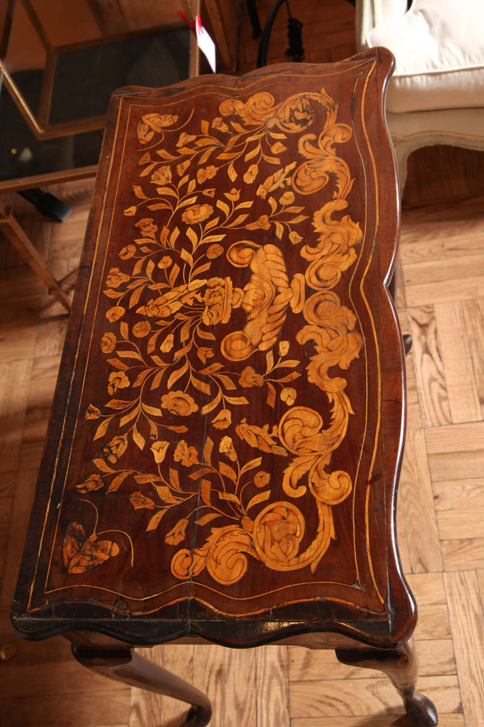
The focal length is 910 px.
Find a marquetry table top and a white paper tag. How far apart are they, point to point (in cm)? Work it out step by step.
Marquetry table top: at (232, 372), depth ≈ 104.1 cm
White paper tag: at (205, 43), depth ≈ 139.6 cm
Difference in the image plane ≈ 50.4 cm
Depth difference = 139.6 − 104.1 = 35.5 cm
Distance = √(difference in the image plane² + depth difference²) = √(50.4² + 35.5²) = 61.6 cm
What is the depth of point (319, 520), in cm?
95.3
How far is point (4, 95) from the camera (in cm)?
155.2
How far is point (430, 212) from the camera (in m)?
1.613
